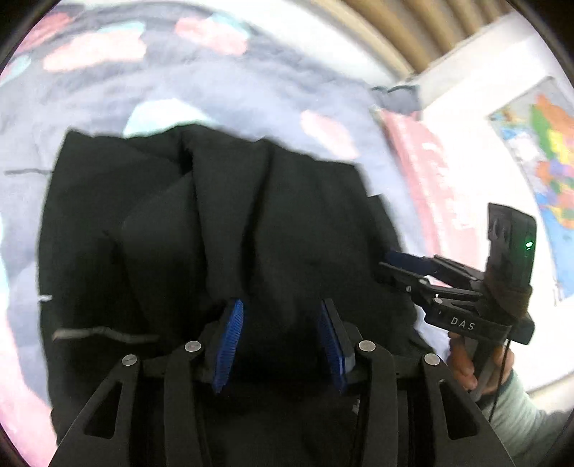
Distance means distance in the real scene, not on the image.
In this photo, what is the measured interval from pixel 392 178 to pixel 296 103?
1.119 feet

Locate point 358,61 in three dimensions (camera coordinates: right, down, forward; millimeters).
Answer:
(310, -744, 634)

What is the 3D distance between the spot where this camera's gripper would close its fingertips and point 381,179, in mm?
498

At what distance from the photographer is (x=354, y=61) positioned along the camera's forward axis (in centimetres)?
63.3

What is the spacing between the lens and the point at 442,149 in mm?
663

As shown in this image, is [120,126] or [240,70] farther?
[240,70]

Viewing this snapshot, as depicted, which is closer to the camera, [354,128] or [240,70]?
[240,70]

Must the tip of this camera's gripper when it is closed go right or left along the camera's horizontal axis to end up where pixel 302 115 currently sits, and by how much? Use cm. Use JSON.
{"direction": "right", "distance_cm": 4.1}

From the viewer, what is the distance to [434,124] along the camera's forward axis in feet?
2.378

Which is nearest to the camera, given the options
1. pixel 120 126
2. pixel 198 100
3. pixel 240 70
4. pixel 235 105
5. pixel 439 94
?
pixel 120 126

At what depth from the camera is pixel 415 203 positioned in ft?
1.950

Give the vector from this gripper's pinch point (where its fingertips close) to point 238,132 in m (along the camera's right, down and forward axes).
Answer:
(-0.064, -0.195, 0.152)

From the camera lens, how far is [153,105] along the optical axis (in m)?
0.212

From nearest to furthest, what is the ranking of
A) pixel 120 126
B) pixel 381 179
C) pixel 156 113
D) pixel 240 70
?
pixel 120 126 < pixel 156 113 < pixel 240 70 < pixel 381 179

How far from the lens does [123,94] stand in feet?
0.623

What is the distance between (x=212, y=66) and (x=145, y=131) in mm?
261

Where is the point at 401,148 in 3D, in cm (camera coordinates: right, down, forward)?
(41.1, -33.1, 63.6)

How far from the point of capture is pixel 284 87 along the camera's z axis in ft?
1.421

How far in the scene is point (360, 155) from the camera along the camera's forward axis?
1.612 ft

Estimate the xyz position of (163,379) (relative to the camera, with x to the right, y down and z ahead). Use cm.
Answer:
(-4.4, 4.9, 6.1)

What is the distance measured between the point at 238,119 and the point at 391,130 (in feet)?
2.052

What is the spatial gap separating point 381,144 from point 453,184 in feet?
1.014

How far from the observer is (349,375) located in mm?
67

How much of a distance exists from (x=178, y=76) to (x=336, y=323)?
1.344 ft

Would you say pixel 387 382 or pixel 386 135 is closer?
pixel 387 382

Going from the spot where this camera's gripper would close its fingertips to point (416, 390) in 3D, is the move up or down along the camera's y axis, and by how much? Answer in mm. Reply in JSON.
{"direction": "down", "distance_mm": 18}

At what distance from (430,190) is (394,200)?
214 millimetres
